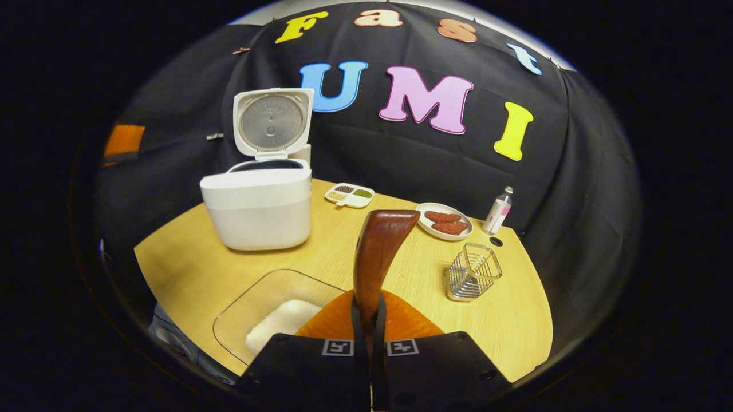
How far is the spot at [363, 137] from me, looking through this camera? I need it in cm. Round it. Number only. 71
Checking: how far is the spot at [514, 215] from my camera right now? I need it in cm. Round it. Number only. 73
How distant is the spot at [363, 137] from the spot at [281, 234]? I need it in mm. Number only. 567
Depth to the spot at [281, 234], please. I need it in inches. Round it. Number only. 13
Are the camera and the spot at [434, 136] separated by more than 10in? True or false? True.
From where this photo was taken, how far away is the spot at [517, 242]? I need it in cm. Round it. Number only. 50
